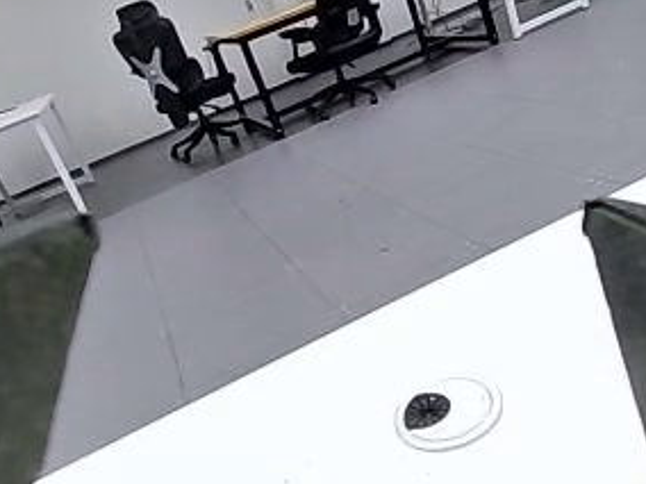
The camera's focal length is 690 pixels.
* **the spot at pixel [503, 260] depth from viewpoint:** 53 cm
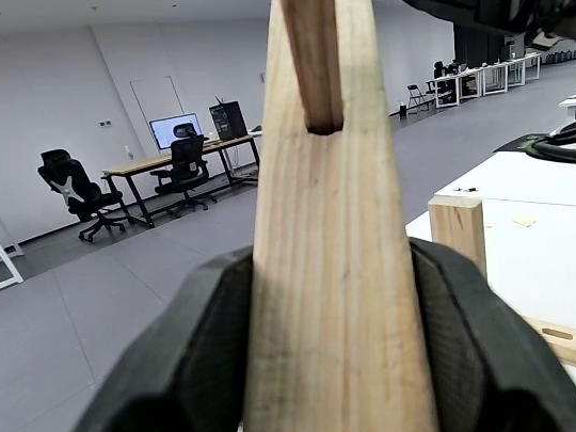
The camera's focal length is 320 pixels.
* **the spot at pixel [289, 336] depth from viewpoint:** 8 cm
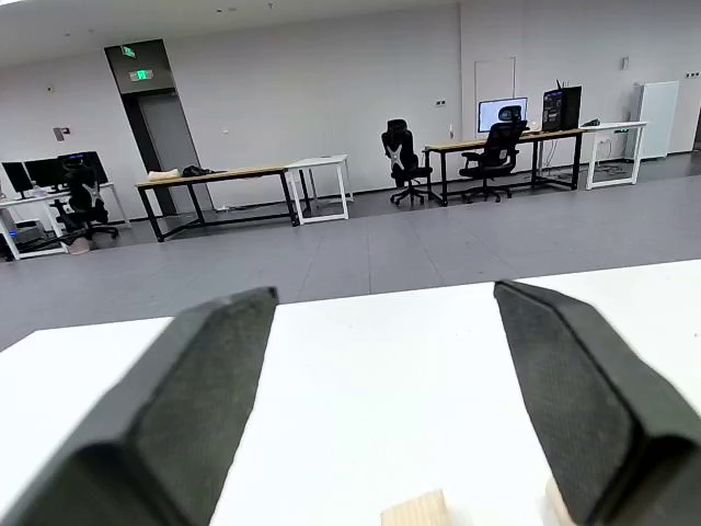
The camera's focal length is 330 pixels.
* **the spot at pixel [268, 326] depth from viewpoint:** 9 cm
